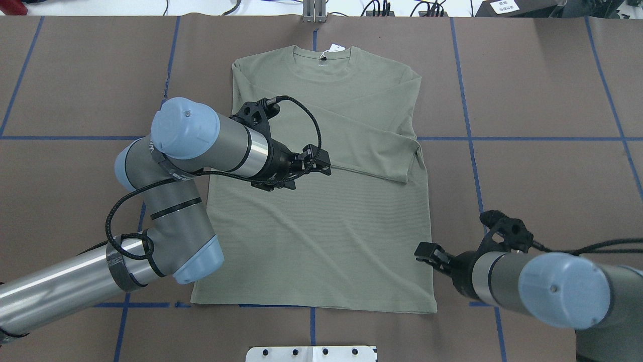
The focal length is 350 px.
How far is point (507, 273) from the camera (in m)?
0.440
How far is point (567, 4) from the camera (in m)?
1.145
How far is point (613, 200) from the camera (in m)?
0.854
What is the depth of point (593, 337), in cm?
42.0
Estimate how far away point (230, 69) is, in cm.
96.9
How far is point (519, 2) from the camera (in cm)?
112.2
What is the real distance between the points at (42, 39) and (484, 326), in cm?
136.9
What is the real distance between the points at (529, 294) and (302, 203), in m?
0.527
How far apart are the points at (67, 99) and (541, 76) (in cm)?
129.0
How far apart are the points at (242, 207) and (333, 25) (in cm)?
59.5
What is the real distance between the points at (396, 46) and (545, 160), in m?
0.500
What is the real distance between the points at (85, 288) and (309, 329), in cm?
43.0
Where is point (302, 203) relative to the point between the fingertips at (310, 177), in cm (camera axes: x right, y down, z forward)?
-2.4, 6.0, 13.4
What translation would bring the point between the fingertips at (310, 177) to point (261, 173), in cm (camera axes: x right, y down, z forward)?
-7.1, -0.5, -14.9
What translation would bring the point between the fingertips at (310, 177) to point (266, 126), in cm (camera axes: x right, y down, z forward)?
-6.5, -8.1, -13.6
